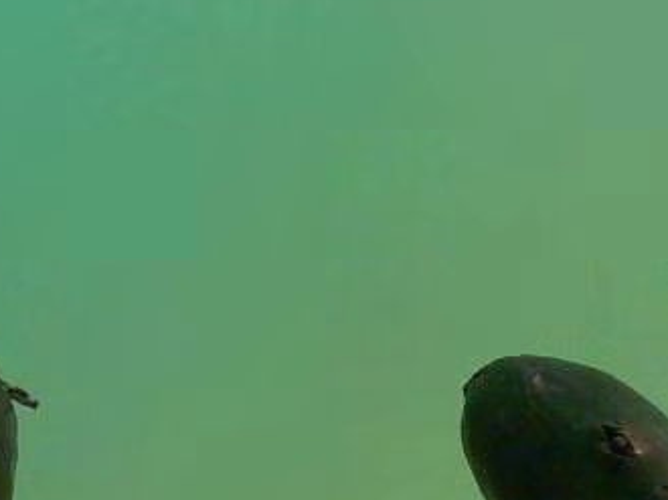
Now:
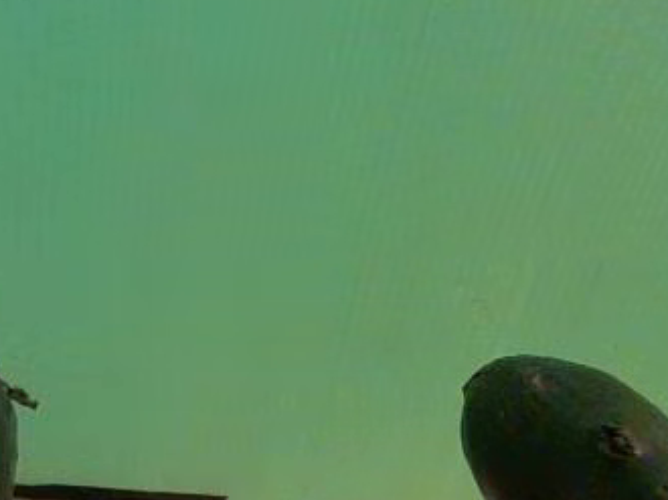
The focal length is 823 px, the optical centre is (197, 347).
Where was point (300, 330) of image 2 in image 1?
[243, 489]
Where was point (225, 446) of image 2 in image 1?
out of view
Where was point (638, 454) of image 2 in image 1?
on the gripper
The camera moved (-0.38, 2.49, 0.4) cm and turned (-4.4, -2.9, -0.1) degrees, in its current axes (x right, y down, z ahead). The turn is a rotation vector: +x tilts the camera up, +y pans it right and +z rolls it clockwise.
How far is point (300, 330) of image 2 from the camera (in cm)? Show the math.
Match in image 1: (243, 489)
Lens distortion: small
With the camera's turn undone = (243, 489) rotated by (4.4, 2.9, 0.1) degrees = (284, 425)
Shift in y = 425 - 330 = 95 px
Pixels from centre = 425 - 347 = 78 px
Depth = (focal length * move down - pixels from centre * move ahead) / shift = (823 * 2.49 - 78 * 0.4) / 95 = (2049.27 - 31.2) / 95 = 2018.07 / 95 = 21.2 cm
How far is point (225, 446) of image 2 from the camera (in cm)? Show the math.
Match in image 1: out of view, so can't triangulate
Depth by eye ≈ 23.0 cm
